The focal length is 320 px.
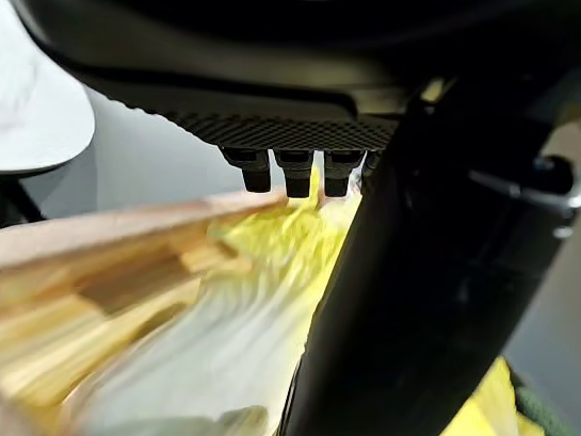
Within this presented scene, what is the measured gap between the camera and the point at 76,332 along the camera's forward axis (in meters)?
0.148

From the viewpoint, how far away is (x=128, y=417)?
5.63 inches

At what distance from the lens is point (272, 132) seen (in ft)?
0.256

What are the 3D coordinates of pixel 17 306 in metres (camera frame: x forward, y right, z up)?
(0.129, -0.100, -0.033)

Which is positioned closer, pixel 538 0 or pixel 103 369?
pixel 538 0

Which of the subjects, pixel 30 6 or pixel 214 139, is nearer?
pixel 30 6

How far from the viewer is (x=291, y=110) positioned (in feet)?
0.209

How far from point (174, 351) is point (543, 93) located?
16.9cm

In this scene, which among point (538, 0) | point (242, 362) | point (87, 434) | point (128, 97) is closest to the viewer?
point (538, 0)

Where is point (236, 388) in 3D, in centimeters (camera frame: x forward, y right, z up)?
(16.1, -2.6, -8.5)

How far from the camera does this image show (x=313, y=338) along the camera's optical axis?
71 mm

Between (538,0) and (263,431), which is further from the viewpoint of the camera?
(263,431)

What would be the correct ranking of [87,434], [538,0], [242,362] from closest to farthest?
[538,0], [87,434], [242,362]

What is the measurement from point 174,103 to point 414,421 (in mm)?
78

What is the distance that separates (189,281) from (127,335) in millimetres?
43

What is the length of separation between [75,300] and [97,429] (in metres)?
0.055

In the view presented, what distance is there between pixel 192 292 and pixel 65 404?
0.239 feet

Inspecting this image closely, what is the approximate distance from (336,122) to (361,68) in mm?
18

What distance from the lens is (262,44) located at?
4.7 cm

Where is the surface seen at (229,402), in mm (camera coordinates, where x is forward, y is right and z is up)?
(154, -28, -88)

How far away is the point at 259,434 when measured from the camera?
0.475 ft

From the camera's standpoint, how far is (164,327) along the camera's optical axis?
16.7 centimetres

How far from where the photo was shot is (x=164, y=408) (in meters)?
0.144
